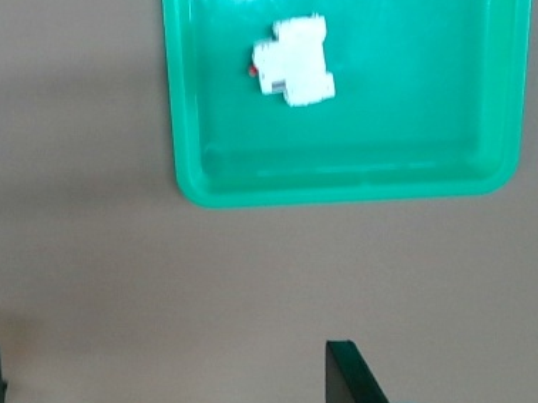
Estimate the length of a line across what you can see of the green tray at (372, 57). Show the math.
Real span: about 33.5 cm
Edge pixels: (167, 69), (527, 48)
Span in pixels = sqrt((527 - 167)^2 + (69 - 48)^2) = 361 px
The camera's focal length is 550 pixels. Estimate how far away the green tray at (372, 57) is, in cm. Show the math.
Depth = focal length * real span / span in pixels = 550 * 33.5 / 361 = 51.0 cm
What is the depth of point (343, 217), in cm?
57.5
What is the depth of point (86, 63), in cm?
54.5
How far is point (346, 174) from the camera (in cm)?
55.7
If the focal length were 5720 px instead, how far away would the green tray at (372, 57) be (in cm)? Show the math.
Depth = focal length * real span / span in pixels = 5720 * 33.5 / 361 = 530.8 cm
